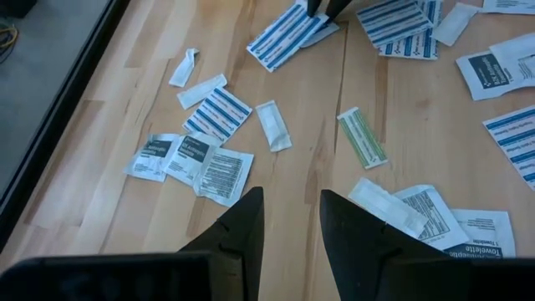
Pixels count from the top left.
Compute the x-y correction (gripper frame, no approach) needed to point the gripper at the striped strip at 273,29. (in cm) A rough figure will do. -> Left by 1 cm, up by 8 cm.
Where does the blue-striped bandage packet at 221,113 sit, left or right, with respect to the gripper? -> Left.
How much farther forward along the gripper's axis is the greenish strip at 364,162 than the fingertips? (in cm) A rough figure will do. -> ~13 cm.
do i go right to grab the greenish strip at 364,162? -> Yes.
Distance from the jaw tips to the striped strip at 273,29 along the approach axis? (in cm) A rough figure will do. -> ~27 cm.
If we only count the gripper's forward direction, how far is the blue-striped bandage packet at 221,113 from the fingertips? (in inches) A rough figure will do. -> ~8 in.
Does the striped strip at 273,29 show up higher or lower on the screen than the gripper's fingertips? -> Higher.
